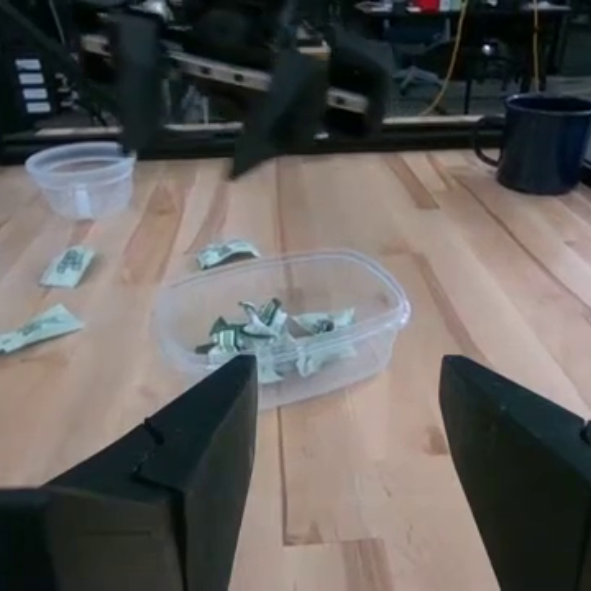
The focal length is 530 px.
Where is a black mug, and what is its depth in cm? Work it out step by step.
Pixel: (549, 122)
Edges: (518, 189), (542, 93)
Apparent size = sqrt((542 - 518)^2 + (189 - 93)^2) = 99 px
Physical size: about 11.1 cm
Distance from the camera = focal length * physical size / apparent size = 530 * 11.1 / 99 = 59.4 cm
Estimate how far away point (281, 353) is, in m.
0.287
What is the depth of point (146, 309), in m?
0.394
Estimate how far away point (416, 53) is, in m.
3.493
